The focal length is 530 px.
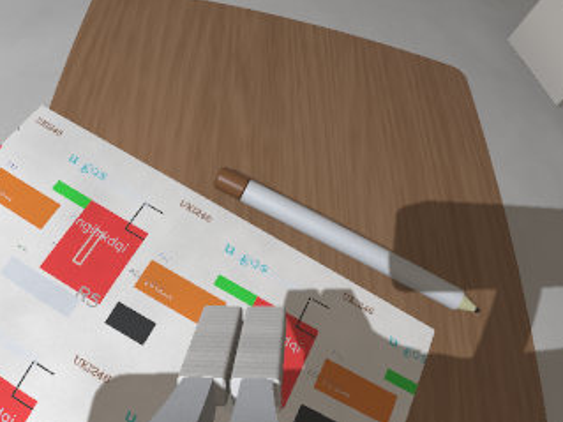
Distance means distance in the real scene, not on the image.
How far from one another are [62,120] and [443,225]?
0.193 m

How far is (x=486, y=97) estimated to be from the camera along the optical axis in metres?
0.339

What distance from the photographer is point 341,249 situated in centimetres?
22.8

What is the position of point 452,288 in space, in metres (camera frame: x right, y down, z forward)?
(0.078, 0.035, 0.229)

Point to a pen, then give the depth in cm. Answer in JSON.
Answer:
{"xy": [341, 239], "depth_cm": 22.6}

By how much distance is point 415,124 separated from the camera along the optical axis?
297 mm

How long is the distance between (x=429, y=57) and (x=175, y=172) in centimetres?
20.5

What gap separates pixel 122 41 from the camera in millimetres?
265

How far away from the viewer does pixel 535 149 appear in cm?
32.8

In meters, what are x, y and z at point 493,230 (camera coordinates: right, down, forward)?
(0.116, 0.009, 0.272)

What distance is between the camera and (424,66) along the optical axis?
0.333 meters

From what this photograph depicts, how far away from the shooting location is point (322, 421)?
0.189 metres

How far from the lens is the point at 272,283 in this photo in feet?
0.705
